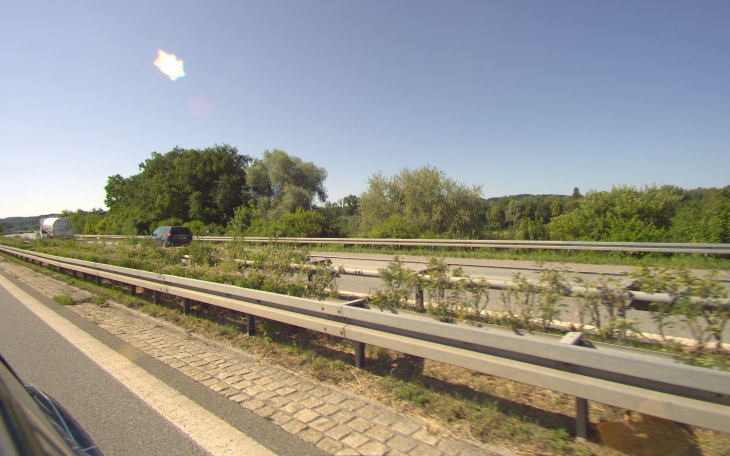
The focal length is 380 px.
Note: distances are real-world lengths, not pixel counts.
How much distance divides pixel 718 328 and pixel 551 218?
2275cm

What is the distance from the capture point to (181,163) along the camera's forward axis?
195ft

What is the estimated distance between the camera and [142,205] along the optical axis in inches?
2523

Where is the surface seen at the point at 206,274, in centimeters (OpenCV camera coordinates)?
(-434, 130, 1075)

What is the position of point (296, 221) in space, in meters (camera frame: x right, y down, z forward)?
(-5.40, -0.42, 32.67)

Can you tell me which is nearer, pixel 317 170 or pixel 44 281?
pixel 44 281

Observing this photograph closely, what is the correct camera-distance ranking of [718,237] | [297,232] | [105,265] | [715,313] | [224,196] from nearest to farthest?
[715,313] → [105,265] → [718,237] → [297,232] → [224,196]

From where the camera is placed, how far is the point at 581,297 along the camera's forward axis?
308cm

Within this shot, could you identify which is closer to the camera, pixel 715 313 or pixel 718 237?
pixel 715 313

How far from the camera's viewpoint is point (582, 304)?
3.08 meters

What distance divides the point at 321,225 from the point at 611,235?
804 inches

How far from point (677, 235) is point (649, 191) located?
209 inches

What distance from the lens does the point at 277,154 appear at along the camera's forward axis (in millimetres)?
59036

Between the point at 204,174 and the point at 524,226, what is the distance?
48224mm

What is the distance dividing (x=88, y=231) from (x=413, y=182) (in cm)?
7208

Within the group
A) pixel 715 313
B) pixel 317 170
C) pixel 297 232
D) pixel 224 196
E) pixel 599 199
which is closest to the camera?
pixel 715 313

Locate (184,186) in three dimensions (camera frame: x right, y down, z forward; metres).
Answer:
(-26.78, -6.07, 58.10)

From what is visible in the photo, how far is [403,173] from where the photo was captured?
3513 cm

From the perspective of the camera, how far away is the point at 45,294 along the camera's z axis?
31.3 ft

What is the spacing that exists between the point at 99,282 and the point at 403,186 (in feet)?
92.2

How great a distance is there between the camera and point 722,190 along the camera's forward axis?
14.7m

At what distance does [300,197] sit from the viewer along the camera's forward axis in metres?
51.5

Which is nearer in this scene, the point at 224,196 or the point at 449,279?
the point at 449,279
